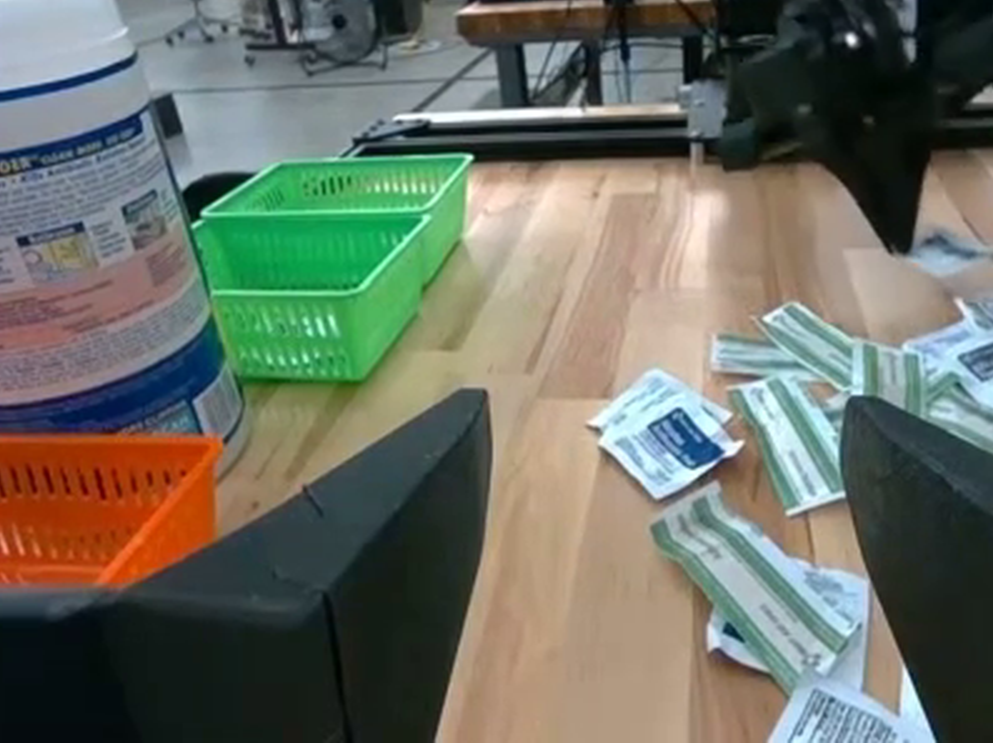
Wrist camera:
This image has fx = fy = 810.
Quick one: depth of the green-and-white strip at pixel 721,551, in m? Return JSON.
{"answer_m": 0.306}
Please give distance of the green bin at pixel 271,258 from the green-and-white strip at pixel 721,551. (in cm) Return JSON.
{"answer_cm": 36.2}
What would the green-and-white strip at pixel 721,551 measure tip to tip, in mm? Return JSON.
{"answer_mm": 86}
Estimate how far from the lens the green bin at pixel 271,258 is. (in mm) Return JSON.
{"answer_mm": 525}
